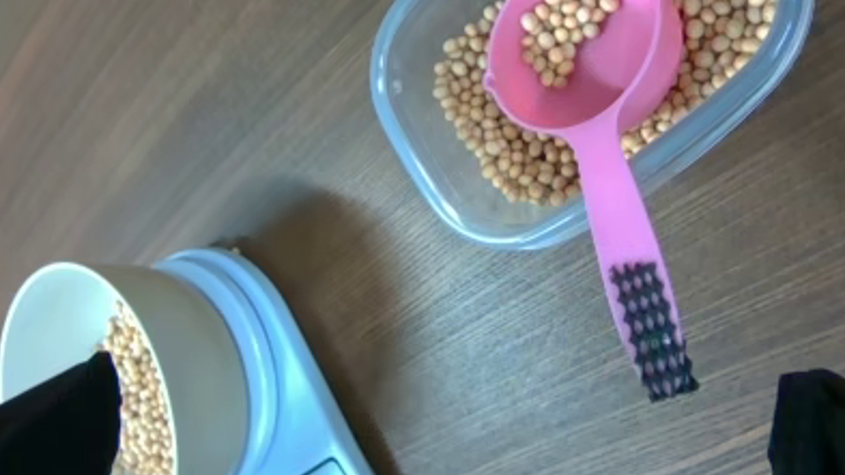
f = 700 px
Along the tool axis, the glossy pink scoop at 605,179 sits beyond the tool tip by 13.6 centimetres.
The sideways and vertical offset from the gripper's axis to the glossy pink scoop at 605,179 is 4.9 centimetres right and 3.6 centimetres down.
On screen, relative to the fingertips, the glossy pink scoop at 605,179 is higher.
